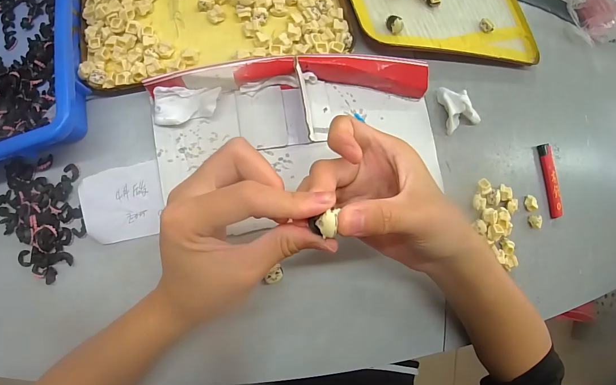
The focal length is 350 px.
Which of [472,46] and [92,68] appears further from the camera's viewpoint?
[472,46]

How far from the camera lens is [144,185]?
10.14 inches

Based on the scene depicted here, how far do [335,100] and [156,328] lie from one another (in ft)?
0.732

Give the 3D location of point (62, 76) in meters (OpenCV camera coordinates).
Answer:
(-0.168, -0.091, 0.195)

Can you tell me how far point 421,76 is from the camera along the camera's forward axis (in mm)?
286

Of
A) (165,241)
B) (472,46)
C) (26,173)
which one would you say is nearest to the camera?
(165,241)

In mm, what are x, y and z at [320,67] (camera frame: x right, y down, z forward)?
(13, -98, 264)

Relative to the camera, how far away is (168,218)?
0.164 m

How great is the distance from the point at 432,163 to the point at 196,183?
0.210 meters

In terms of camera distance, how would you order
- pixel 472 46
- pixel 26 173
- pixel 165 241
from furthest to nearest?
pixel 472 46 → pixel 26 173 → pixel 165 241

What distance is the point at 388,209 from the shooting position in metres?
0.178

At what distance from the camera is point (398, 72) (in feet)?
0.916

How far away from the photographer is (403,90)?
29.3cm

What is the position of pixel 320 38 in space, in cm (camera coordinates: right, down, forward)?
(1.7, -13.2, 28.2)

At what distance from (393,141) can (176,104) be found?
0.552 feet

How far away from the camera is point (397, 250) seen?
245mm

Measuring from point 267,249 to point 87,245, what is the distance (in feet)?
0.573

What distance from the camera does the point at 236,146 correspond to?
6.95 inches

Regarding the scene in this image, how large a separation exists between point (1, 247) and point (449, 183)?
414mm

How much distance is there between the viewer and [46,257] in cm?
23.0

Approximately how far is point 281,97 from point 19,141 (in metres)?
0.207

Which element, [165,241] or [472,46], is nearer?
[165,241]
